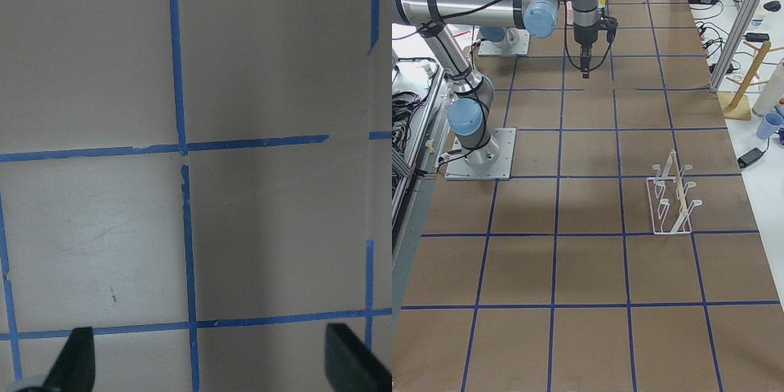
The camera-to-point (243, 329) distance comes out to 20.4 inches.
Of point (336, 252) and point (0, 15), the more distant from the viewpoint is point (336, 252).
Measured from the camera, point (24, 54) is 17.7 inches away.
